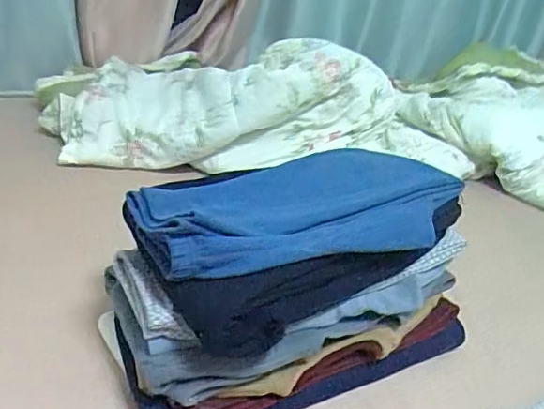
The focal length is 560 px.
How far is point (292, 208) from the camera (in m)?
0.591
